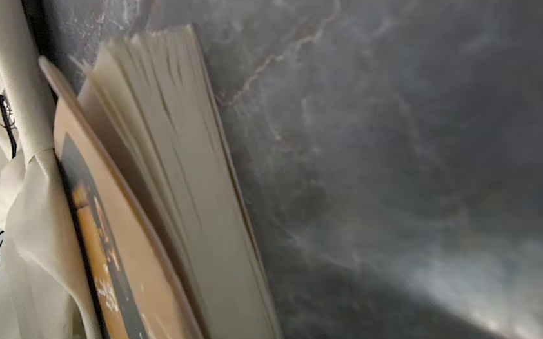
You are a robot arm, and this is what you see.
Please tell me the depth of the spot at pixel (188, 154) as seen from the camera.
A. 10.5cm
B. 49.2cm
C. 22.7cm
A. 10.5cm
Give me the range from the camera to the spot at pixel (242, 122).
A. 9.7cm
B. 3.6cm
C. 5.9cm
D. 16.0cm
A. 9.7cm
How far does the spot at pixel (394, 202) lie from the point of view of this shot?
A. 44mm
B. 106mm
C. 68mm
C. 68mm
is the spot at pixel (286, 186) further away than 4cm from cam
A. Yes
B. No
A. Yes
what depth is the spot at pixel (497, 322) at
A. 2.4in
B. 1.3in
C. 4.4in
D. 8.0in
A. 2.4in
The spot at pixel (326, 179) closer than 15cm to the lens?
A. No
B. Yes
B. Yes
